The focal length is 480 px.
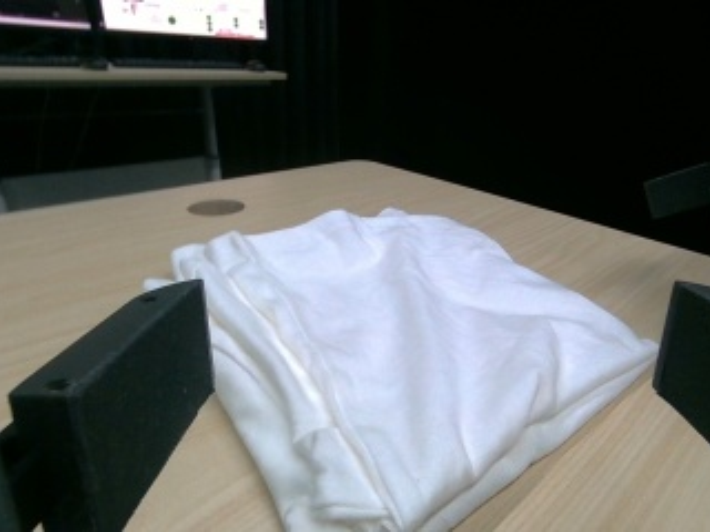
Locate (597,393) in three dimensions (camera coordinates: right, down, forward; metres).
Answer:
(0.105, 0.055, 0.200)

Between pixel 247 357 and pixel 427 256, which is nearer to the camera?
pixel 247 357

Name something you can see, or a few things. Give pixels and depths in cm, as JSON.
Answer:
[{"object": "cloth", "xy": [398, 342], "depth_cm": 21.7}]

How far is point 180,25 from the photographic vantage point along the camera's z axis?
1.408 meters

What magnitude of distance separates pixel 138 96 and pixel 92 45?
0.177 meters

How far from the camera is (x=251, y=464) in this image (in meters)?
0.175

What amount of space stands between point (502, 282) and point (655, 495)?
0.140 m

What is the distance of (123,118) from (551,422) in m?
1.557

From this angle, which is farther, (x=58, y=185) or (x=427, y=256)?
(x=58, y=185)

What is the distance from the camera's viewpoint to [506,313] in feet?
0.833

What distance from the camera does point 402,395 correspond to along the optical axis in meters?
0.178

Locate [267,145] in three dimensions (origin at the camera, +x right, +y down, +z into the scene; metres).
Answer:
(-0.312, -0.436, 1.754)

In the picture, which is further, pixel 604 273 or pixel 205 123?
pixel 205 123

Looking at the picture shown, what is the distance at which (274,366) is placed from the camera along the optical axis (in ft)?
0.633

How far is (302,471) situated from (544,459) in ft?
0.296

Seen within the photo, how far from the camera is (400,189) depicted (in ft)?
1.708

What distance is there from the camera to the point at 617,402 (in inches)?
8.05

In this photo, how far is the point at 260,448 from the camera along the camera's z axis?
171 mm
